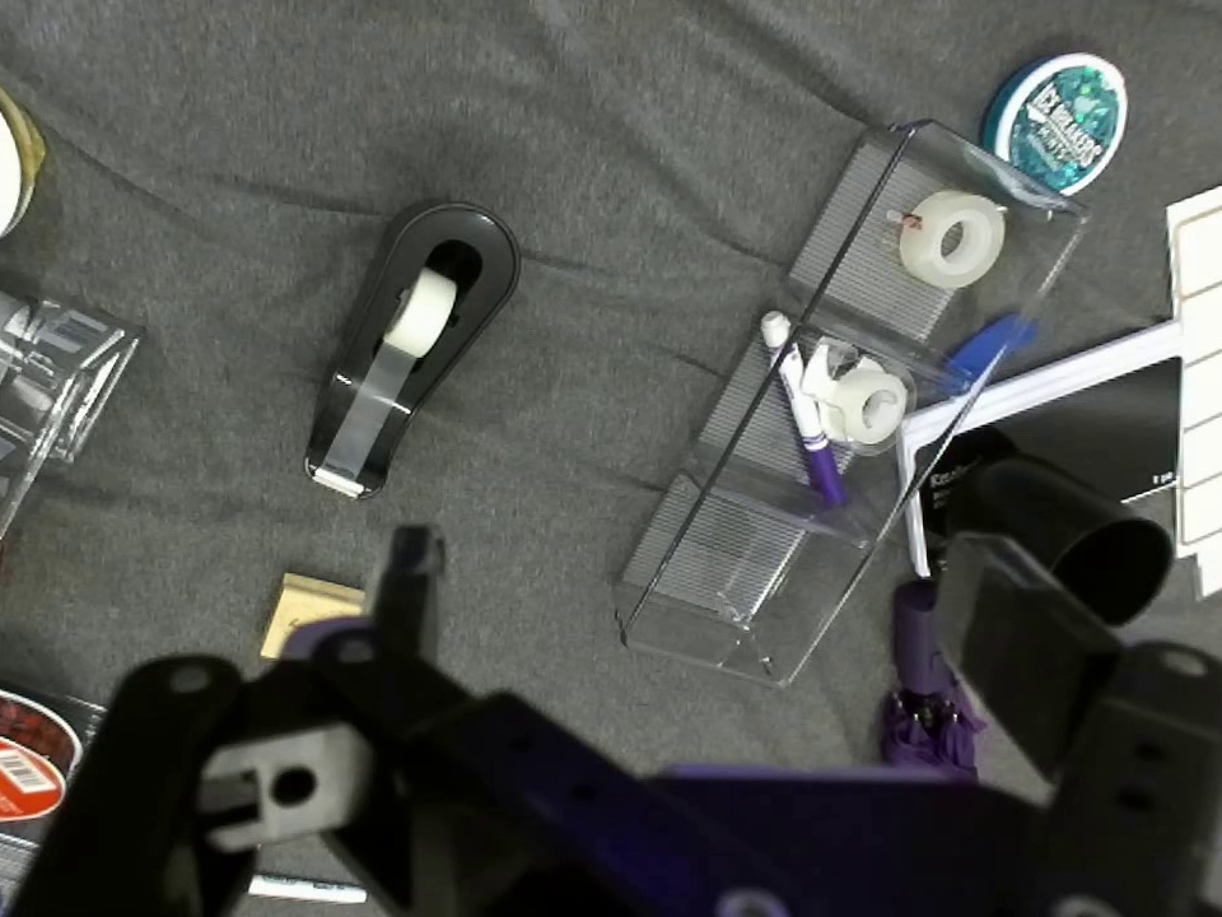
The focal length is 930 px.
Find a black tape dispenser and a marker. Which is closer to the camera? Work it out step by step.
Black tape dispenser: pixel (443, 278), depth ≈ 46.5 cm
Marker: pixel (777, 326), depth ≈ 56.9 cm
Compare the depths: 46.5 < 56.9
Closer: black tape dispenser
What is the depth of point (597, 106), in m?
0.495
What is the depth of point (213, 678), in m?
0.107
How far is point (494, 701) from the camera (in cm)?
9.8
